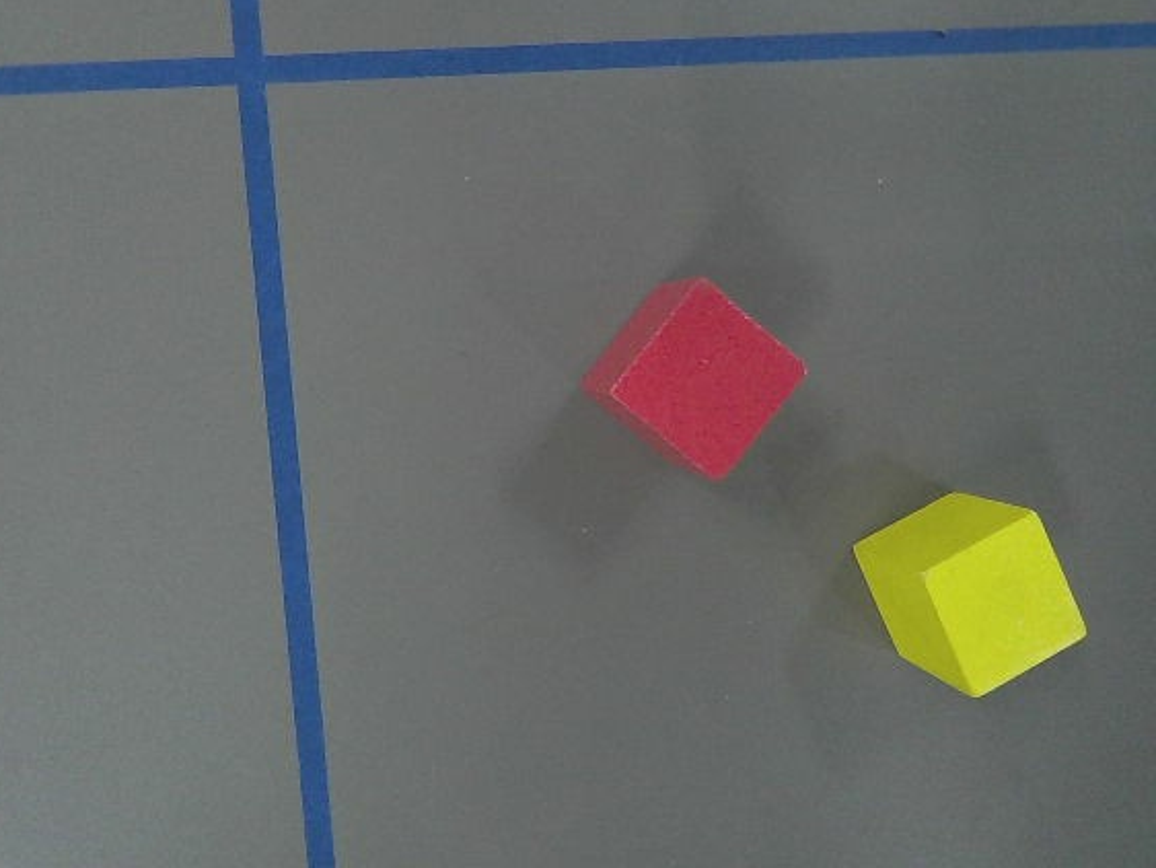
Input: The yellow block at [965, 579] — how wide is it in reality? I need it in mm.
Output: Approx. 69 millimetres
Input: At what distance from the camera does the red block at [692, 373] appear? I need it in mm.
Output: Approx. 318 millimetres
